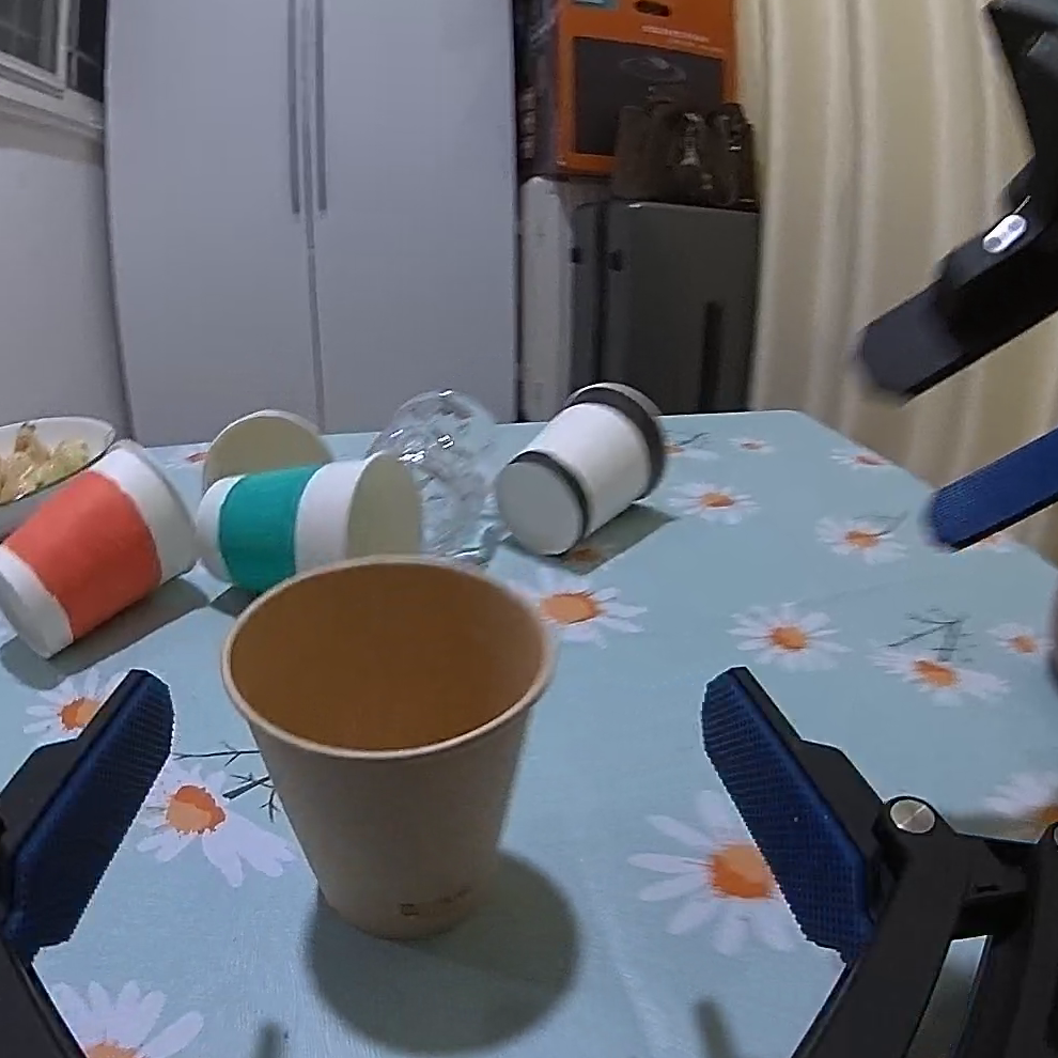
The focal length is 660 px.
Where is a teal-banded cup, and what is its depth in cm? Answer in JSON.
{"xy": [310, 523], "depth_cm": 26.6}
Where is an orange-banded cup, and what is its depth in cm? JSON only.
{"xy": [91, 544], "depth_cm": 26.0}
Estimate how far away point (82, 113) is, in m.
1.189
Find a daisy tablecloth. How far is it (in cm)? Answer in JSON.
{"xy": [652, 988], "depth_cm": 13.0}
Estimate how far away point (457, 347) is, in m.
1.638
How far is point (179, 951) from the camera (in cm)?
14.0
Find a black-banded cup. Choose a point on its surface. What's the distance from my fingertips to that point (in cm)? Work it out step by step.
Where the fingertips would meet: at (439, 667), depth ~ 13.1 cm
Black-banded cup: at (582, 469), depth ~ 33.2 cm
Ahead = object depth - fingertip depth = 33.2 - 13.1 = 20.1 cm
Right of the fingertips ~ 7.2 cm
Down from the fingertips ~ -4.8 cm
Total distance = sqrt(ahead**2 + right**2 + down**2) = sqrt(20.1**2 + 7.2**2 + (-4.8)**2) = 21.9 cm
